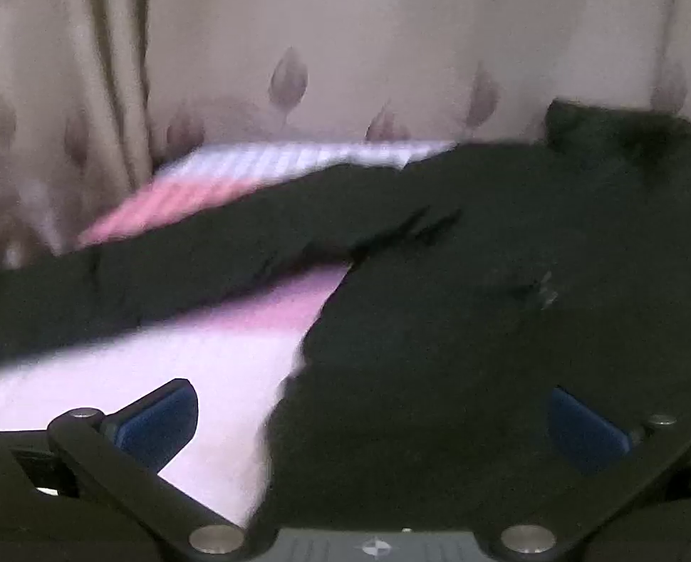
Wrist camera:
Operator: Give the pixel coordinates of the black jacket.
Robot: [595, 283]
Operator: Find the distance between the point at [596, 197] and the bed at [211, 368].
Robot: 39 cm.
